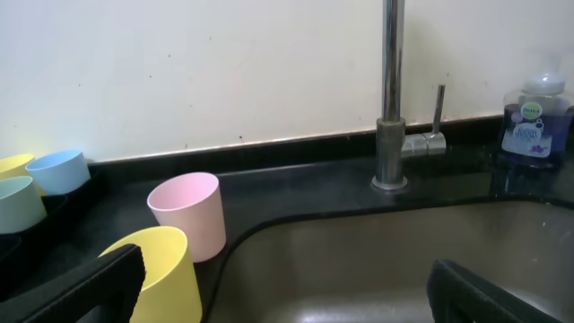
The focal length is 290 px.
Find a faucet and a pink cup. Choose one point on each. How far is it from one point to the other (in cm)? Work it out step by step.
Faucet: at (399, 146), depth ≈ 38.9 cm
Pink cup: at (190, 207), depth ≈ 29.4 cm
Difference in the image plane ≈ 25.5 cm
Depth difference = 38.9 - 29.4 = 9.5 cm
Total distance = √(difference in the image plane² + depth difference²) = √(25.5² + 9.5²) = 27.2 cm
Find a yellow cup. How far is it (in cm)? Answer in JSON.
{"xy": [168, 300], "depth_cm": 21.3}
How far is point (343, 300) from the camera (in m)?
0.280
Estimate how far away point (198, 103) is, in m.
0.485
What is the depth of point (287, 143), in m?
0.490
